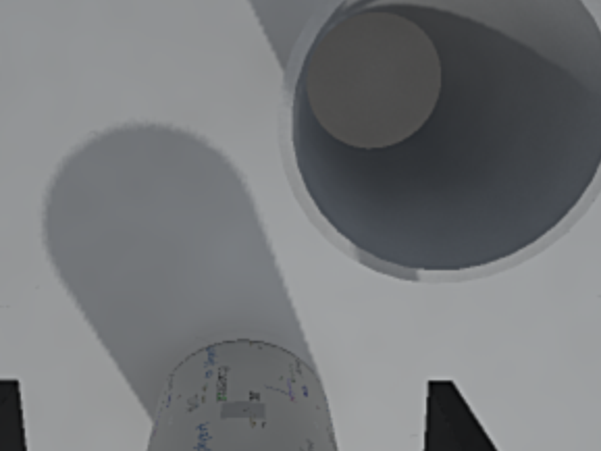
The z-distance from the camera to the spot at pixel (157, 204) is 9.6 inches.
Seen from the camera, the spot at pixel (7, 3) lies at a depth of 8.7 inches.
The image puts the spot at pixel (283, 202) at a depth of 9.7 inches.
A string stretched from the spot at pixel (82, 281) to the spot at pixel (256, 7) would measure 4.5 inches.
